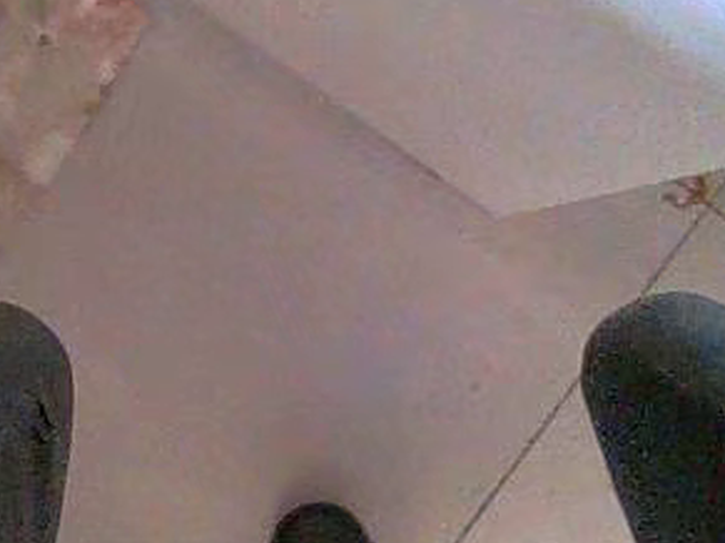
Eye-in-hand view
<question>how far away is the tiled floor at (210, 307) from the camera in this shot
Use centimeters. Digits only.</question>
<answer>64.2</answer>
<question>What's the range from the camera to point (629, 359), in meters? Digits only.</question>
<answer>0.098</answer>
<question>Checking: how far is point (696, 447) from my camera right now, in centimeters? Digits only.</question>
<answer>8.4</answer>
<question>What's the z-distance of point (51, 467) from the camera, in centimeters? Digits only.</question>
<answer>8.9</answer>
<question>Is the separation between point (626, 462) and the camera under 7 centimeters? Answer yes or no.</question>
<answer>No</answer>
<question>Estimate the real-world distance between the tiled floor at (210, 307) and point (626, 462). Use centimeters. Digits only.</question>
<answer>55.5</answer>
